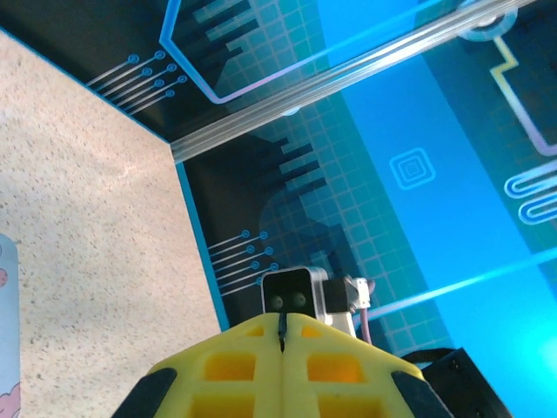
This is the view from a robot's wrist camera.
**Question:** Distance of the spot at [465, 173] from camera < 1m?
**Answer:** Yes.

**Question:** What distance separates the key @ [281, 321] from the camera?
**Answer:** Around 0.084m.

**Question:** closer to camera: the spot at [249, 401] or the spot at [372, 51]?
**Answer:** The spot at [249, 401].

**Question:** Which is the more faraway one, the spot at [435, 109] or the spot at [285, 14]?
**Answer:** The spot at [435, 109].

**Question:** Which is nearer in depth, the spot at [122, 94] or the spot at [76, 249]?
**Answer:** The spot at [76, 249].

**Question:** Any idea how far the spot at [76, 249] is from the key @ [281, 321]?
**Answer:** Around 0.396m.

